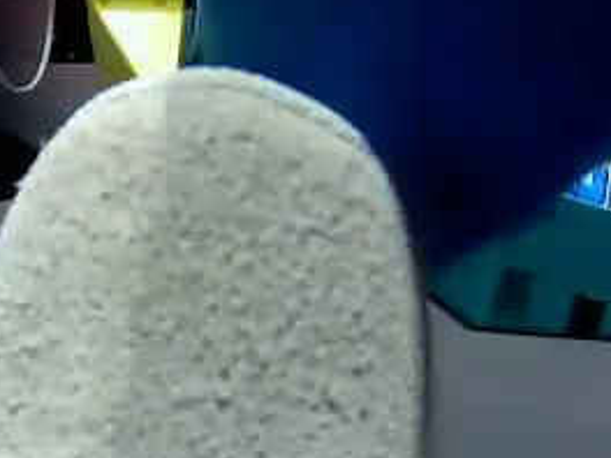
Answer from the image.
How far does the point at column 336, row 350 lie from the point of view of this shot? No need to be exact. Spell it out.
five centimetres
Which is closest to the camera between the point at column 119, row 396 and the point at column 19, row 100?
the point at column 119, row 396
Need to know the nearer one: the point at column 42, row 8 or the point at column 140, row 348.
the point at column 140, row 348
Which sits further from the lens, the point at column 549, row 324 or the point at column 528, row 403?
the point at column 549, row 324
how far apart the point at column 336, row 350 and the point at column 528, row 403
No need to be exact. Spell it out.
thirty-one centimetres
